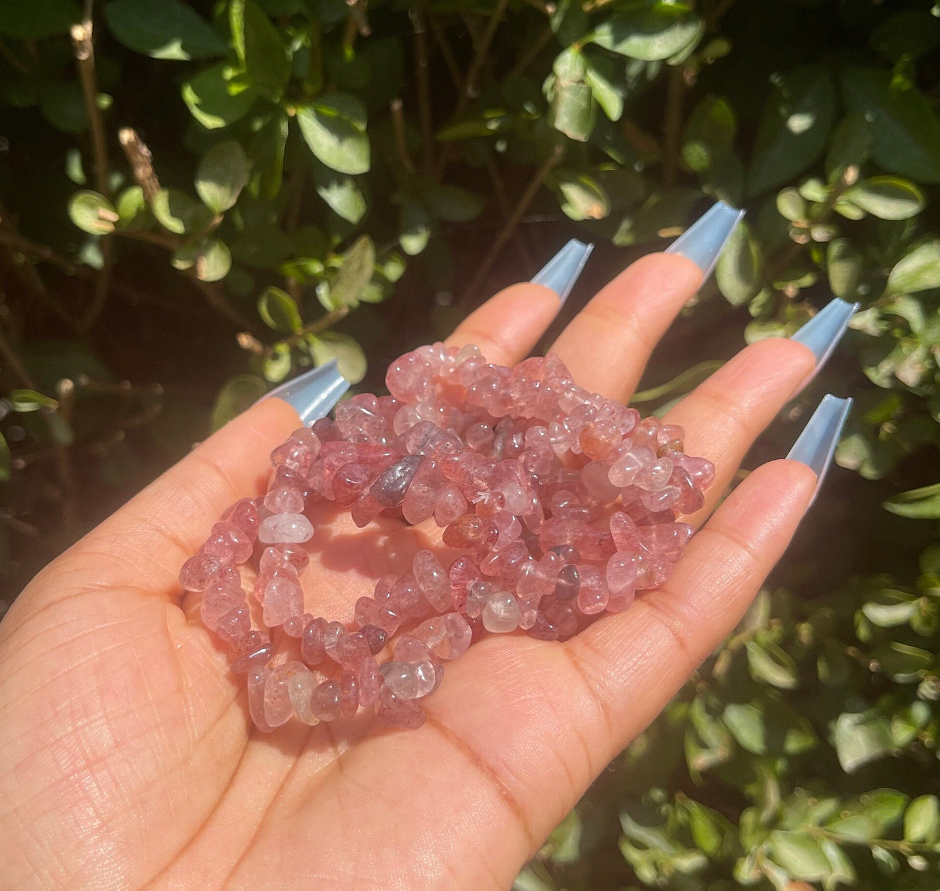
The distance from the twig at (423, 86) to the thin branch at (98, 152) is 9 cm.
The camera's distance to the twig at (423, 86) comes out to 33 cm.
